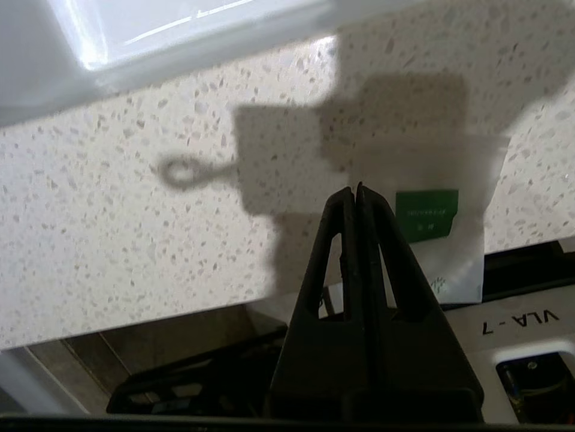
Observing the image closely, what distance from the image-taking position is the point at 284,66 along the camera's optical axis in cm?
17.1

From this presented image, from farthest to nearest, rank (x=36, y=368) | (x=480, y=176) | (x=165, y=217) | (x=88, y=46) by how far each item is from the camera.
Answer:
1. (x=36, y=368)
2. (x=88, y=46)
3. (x=165, y=217)
4. (x=480, y=176)

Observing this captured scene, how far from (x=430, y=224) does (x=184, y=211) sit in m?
0.13

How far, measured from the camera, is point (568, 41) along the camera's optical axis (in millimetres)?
157

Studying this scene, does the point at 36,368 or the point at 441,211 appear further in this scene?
the point at 36,368

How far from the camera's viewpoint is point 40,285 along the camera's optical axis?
0.817 ft

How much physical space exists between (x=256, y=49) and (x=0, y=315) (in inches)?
9.41

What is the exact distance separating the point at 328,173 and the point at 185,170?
7.1 centimetres

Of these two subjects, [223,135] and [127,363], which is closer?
[223,135]

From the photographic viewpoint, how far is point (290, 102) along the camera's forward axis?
178mm

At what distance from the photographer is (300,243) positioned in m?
0.21

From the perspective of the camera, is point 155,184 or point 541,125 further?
point 155,184

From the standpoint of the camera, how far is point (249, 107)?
0.18m

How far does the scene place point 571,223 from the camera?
192 mm

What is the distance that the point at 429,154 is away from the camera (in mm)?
182

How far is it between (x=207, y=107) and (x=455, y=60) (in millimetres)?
112

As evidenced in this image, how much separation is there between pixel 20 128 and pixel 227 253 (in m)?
0.12

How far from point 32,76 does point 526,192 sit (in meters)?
0.31

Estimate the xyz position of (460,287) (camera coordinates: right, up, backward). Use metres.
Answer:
(0.094, -0.039, -0.202)

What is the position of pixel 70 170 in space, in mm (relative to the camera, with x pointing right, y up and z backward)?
(-108, 23, -205)

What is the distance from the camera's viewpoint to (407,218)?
0.18 m

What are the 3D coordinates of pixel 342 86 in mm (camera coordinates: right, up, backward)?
(25, 57, -173)

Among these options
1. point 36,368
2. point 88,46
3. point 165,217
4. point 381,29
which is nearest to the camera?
point 381,29
